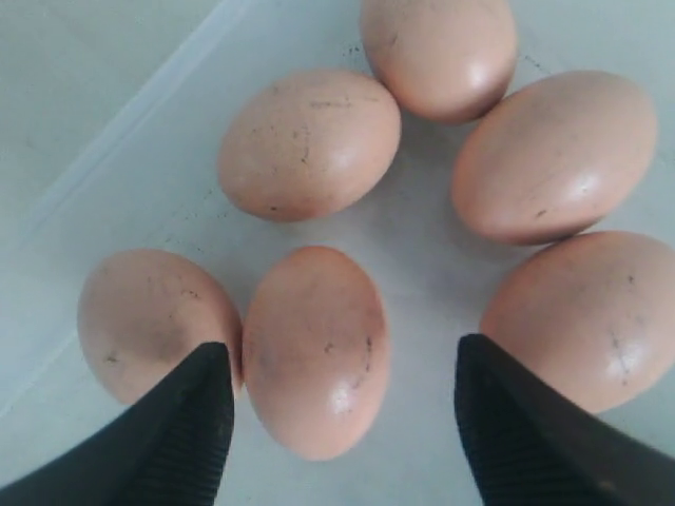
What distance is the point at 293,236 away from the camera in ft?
0.601

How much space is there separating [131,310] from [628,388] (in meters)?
0.128

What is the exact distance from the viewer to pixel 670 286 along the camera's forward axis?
12.7 cm

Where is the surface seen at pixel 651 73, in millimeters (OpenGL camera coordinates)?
(105, 53, -175)

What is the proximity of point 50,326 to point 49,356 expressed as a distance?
0.011 meters

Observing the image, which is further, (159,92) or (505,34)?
(159,92)

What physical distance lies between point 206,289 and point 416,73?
0.084 metres

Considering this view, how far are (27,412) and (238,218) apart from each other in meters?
0.102

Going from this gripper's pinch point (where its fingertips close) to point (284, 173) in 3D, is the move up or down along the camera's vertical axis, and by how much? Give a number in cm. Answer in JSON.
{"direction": "up", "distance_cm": 5.0}

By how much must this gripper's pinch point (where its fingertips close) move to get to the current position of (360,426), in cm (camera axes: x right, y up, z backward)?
(0.4, -1.3, -0.7)

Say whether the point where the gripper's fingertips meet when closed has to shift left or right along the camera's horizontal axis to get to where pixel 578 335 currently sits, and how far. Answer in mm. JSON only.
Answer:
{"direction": "right", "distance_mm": 55}

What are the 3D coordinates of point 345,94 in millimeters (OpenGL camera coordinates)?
(3, 38, -141)

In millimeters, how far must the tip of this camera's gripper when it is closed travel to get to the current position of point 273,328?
20

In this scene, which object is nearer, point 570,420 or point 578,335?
point 570,420

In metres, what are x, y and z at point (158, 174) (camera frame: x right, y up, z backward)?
(-0.065, 0.021, -0.193)

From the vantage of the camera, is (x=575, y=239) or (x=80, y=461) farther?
(x=575, y=239)

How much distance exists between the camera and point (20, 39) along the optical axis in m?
0.209

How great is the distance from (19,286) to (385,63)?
0.154m

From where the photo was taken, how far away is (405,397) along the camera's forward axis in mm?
170

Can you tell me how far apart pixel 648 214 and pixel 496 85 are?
2.77 inches

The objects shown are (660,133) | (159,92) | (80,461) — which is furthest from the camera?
(159,92)

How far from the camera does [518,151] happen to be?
133mm

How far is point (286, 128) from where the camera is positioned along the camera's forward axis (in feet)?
0.461

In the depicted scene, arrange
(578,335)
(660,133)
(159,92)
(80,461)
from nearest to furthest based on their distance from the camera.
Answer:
(80,461)
(578,335)
(660,133)
(159,92)

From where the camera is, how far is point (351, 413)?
0.401ft

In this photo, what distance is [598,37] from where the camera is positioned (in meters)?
0.179

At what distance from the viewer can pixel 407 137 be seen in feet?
0.598
